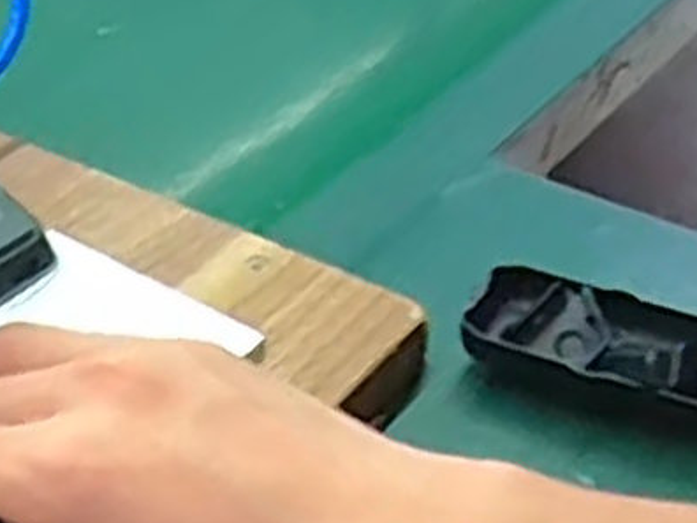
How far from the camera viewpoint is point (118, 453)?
283 mm

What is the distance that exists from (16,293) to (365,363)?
5.27 inches

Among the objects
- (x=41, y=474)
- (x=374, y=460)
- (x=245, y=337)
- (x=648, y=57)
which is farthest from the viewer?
(x=648, y=57)

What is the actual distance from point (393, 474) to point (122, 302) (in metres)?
0.205

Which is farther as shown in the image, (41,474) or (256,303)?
(256,303)

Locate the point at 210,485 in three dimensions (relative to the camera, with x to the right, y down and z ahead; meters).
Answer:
(-0.031, 0.050, 0.286)

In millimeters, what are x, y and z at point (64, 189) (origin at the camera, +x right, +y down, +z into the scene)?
(-130, -33, 592)

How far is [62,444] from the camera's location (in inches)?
11.13

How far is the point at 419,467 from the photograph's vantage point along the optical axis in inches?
12.31

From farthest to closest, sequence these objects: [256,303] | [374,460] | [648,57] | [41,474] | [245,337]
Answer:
1. [648,57]
2. [256,303]
3. [245,337]
4. [374,460]
5. [41,474]

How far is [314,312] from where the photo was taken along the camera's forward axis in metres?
0.508

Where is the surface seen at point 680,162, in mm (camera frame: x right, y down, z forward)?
(343, -102, 1333)

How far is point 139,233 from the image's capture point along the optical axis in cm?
55.8

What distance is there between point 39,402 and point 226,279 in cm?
24.0

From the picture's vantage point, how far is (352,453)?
30.9cm

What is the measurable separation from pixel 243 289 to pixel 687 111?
0.858m

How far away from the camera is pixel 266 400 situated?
311mm

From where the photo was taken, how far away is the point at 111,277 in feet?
1.619

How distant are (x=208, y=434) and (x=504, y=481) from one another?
0.073 metres

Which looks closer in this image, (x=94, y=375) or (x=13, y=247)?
(x=94, y=375)

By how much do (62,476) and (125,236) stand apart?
283mm

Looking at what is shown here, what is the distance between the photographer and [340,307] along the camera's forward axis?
51.1 cm

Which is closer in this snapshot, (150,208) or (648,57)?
(150,208)
